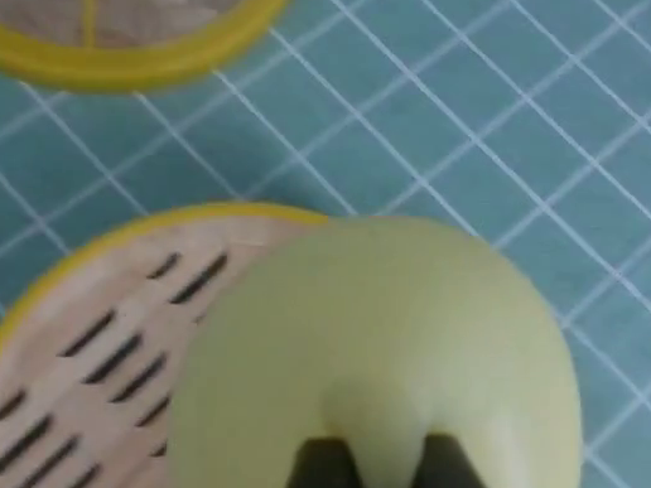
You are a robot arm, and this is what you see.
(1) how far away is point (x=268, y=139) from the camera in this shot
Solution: 572 mm.
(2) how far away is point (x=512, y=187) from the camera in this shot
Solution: 579 mm.
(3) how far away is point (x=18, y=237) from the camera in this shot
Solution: 533 mm.
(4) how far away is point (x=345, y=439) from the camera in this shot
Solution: 119 mm.
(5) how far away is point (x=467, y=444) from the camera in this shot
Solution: 125 mm.
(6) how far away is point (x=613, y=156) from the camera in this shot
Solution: 594 mm.
